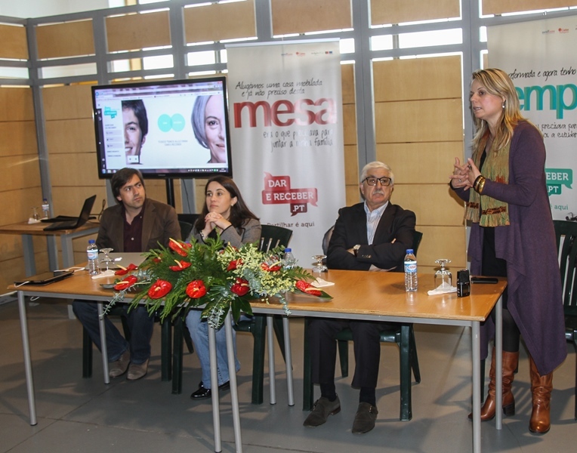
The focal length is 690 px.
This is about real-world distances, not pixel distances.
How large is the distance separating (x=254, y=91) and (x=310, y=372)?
2618 millimetres

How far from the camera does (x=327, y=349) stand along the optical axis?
139 inches

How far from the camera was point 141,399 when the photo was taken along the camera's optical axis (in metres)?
3.99

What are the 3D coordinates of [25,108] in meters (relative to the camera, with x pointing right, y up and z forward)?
(-2.53, 1.13, 6.59)

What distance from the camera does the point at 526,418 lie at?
3451mm

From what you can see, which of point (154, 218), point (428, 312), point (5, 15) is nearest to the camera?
point (428, 312)

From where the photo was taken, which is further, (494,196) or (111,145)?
(111,145)

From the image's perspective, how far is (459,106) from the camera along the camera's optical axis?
521 cm

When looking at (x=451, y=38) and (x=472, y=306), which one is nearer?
(x=472, y=306)

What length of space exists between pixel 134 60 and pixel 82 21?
571 mm

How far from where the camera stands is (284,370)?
171 inches

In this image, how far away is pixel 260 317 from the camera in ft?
12.5

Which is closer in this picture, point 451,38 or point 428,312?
point 428,312

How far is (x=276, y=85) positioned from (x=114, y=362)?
8.00ft

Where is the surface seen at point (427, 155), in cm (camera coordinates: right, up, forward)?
(108, 55, 534)

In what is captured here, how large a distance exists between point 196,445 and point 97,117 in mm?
3453

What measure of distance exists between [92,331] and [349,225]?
5.78 feet

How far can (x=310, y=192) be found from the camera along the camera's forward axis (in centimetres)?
544

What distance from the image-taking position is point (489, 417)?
11.2ft

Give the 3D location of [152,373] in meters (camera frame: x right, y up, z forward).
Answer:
(-0.87, -0.94, 4.41)

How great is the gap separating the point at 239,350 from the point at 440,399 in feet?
5.07

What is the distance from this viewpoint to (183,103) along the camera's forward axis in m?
5.68

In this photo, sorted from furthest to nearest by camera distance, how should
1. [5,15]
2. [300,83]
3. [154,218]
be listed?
[5,15], [300,83], [154,218]
